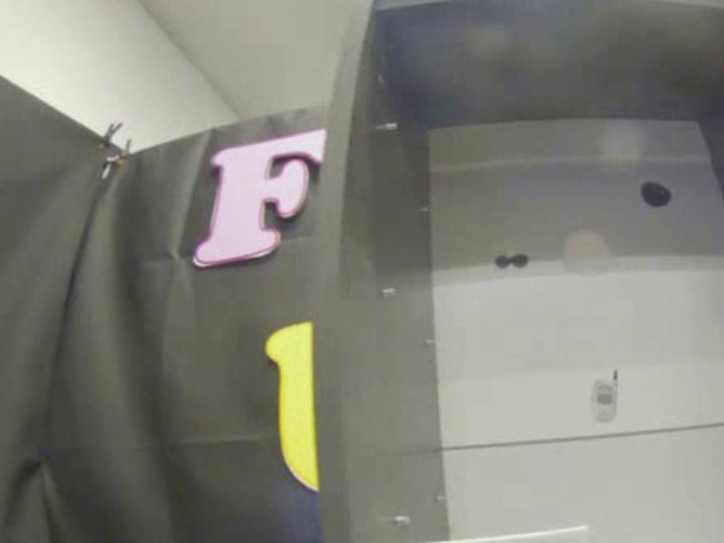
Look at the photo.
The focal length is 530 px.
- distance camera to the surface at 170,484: 84.6 cm
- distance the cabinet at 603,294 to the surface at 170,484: 82.1 cm
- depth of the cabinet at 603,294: 53.8 cm
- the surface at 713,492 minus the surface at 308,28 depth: -181.3 cm
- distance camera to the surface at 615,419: 47.1 cm
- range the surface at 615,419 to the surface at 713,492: 15.0 cm
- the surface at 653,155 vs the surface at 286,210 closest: The surface at 653,155
